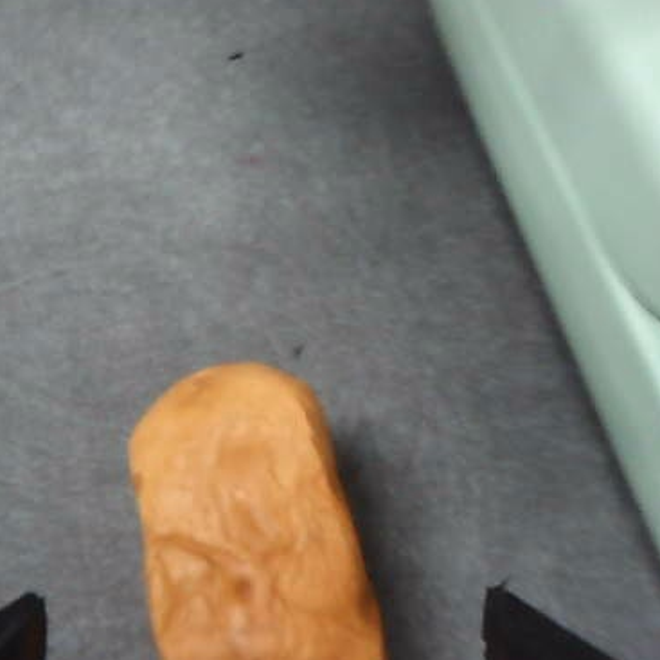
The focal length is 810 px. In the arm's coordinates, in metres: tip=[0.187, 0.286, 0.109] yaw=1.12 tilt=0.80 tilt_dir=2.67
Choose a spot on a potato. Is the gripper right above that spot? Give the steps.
Potato: pixel (263, 610)
Going straight down, the gripper lands at: (263, 656)
Offset right in the picture ≈ 0.001 m
Offset up in the picture ≈ 0.008 m
Picture right, in the arm's axes = (cos(yaw), sin(yaw)) = (cos(1.12), sin(1.12)) = (0.436, 0.900)
Picture up, in the arm's axes = (-sin(yaw), cos(yaw)) = (-0.900, 0.436)
Move = offset right × picture right + offset up × picture up = 0.001 × (0.436, 0.900) + 0.008 × (-0.900, 0.436) = (-0.007, 0.004) m
New position = tip + move = (0.187, 0.286) + (-0.007, 0.004) = (0.180, 0.290) m
Length of the move = √((-0.007)² + 0.004²) = 0.008 m
Lined up (within 0.02 m)? 0.008 < 0.02, so yes
